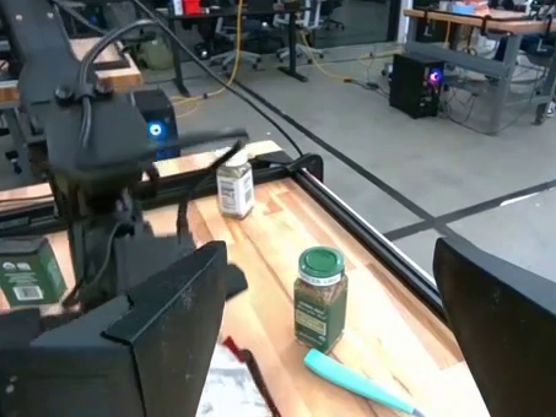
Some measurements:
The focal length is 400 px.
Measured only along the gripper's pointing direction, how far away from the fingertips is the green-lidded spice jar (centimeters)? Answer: 22.5 centimetres
